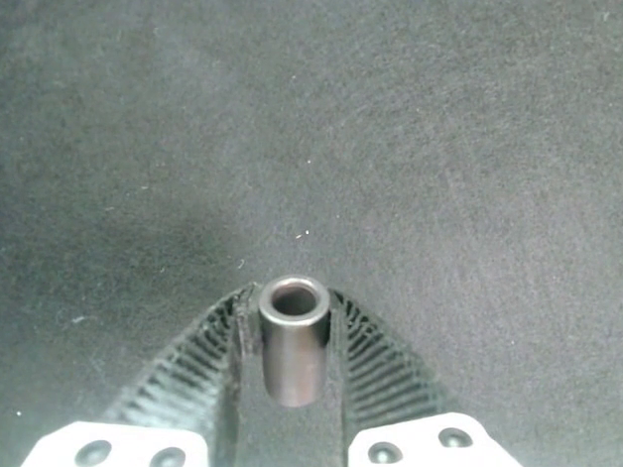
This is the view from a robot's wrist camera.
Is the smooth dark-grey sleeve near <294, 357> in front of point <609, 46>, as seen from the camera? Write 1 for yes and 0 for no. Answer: 1
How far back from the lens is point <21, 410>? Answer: 7 inches.
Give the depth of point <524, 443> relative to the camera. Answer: 8 inches.
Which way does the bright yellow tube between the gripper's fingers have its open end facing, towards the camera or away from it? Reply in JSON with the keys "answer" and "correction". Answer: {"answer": "towards the camera", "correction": "The tube is metallic grey, not bright yellow."}
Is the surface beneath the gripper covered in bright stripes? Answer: No, the surface is a plain dark grey.
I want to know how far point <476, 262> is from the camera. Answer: 7 inches.
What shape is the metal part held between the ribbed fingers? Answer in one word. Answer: Cylindrical
